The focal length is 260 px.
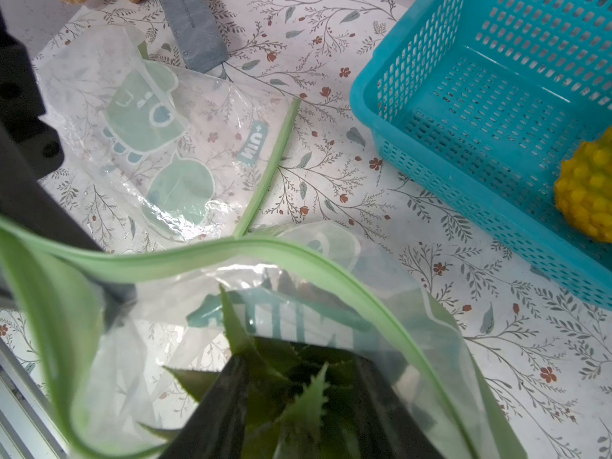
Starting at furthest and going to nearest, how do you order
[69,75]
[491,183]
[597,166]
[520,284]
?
[69,75] > [491,183] > [520,284] > [597,166]

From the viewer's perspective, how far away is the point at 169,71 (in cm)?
41.0

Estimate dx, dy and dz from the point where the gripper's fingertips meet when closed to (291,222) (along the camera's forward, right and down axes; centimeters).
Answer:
(24.1, -1.8, -5.8)

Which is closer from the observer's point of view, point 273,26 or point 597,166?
point 597,166

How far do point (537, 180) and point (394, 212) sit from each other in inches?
6.78

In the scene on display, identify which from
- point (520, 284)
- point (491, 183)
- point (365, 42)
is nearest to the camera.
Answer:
point (520, 284)

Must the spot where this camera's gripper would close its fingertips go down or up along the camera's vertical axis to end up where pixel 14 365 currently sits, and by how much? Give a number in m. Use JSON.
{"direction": "down", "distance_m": 0.119}

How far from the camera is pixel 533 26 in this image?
1.004 feet

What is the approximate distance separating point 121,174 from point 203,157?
0.126 m

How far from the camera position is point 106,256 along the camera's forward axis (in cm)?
6.1

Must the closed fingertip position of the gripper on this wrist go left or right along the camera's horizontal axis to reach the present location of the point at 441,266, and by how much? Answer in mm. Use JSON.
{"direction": "right", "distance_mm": 160}

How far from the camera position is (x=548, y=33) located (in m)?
0.302

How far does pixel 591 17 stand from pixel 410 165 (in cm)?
23.3

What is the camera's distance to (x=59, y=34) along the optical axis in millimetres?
456

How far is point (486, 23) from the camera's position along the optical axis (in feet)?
1.079

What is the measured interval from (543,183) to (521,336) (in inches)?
6.71

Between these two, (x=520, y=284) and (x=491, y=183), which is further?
(x=491, y=183)

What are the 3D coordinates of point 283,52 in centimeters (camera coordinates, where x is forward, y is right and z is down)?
(39.8, -3.6, -26.0)

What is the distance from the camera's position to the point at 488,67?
35.2 cm

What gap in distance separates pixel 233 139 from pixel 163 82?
0.164m

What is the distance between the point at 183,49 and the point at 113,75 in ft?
0.478

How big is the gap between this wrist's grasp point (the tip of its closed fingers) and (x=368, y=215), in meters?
0.256

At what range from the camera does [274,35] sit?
40.6 centimetres

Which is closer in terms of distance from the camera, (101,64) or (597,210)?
(597,210)

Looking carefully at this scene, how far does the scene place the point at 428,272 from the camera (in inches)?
12.08

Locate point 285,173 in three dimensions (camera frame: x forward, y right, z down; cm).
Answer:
(35.3, -2.8, -7.3)

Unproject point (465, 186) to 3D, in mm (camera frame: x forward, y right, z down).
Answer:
(220, 135, -34)
